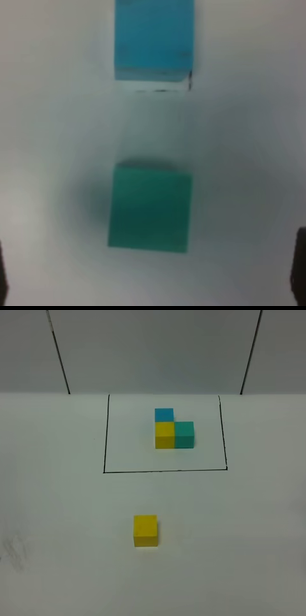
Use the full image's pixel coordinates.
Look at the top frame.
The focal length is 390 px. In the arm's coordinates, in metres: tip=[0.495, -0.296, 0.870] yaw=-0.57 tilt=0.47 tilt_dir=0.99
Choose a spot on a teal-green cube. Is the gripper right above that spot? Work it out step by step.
Teal-green cube: pixel (150, 209)
Spot straight below the gripper: (130, 223)
Offset right in the image ≈ 0.010 m
Offset up in the image ≈ 0.007 m
Image right, in the arm's axes = (cos(yaw), sin(yaw)) = (cos(-0.57), sin(-0.57)) = (0.842, -0.540)
Image up, in the arm's axes = (-sin(yaw), cos(yaw)) = (0.540, 0.842)
Move = offset right * image right + offset up * image up = 0.010 * (0.842, -0.540) + 0.007 * (0.540, 0.842) = (0.012, 0.000) m
Target = tip + move = (0.495, -0.296) + (0.012, 0.000) = (0.507, -0.296) m
Length of the move = sqrt(0.012^2 + 0.000^2) = 0.012 m
Lined up (within 0.02 m)? 0.012 < 0.02, so yes
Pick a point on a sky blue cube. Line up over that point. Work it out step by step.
Sky blue cube: pixel (154, 38)
Spot straight below the gripper: (130, 223)
Offset right in the image ≈ 0.012 m
Offset up in the image ≈ 0.093 m
Image right, in the arm's axes = (cos(yaw), sin(yaw)) = (cos(-0.57), sin(-0.57)) = (0.842, -0.540)
Image up, in the arm's axes = (-sin(yaw), cos(yaw)) = (0.540, 0.842)
Move = offset right * image right + offset up * image up = 0.012 * (0.842, -0.540) + 0.093 * (0.540, 0.842) = (0.060, 0.072) m
Target = tip + move = (0.495, -0.296) + (0.060, 0.072) = (0.555, -0.224) m
Length of the move = sqrt(0.060^2 + 0.072^2) = 0.094 m
Lined up already (within 0.02 m)? 0.094 >= 0.02, so no
